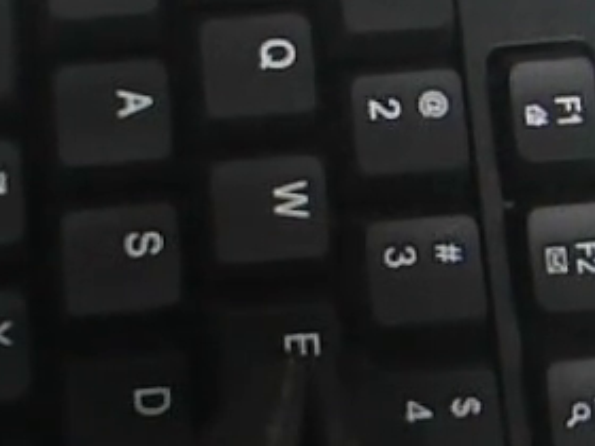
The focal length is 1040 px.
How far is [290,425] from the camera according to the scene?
96mm

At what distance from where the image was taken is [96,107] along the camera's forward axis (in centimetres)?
13.4

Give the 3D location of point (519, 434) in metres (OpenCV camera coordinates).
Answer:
(0.028, 0.026, 0.131)

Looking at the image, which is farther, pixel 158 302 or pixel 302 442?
pixel 158 302

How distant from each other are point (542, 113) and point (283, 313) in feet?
0.138

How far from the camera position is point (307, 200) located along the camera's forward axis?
133mm

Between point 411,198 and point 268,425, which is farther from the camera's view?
point 411,198

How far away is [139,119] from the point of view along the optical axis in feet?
0.438

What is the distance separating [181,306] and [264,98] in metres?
0.029

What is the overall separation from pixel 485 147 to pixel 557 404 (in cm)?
3.4

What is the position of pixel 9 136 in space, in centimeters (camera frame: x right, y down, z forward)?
(-3.7, -1.1, 13.4)

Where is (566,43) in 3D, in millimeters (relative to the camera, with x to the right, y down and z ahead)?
(36, -24, 139)

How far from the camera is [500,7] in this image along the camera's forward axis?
13.9 cm

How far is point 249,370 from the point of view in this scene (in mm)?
130

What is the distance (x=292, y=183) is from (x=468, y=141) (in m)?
0.024

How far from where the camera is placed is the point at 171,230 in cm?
13.2

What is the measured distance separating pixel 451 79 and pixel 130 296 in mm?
50

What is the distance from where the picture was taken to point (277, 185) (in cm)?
13.3

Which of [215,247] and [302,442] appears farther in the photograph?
[215,247]

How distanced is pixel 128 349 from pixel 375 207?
0.036m

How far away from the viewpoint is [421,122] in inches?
5.30
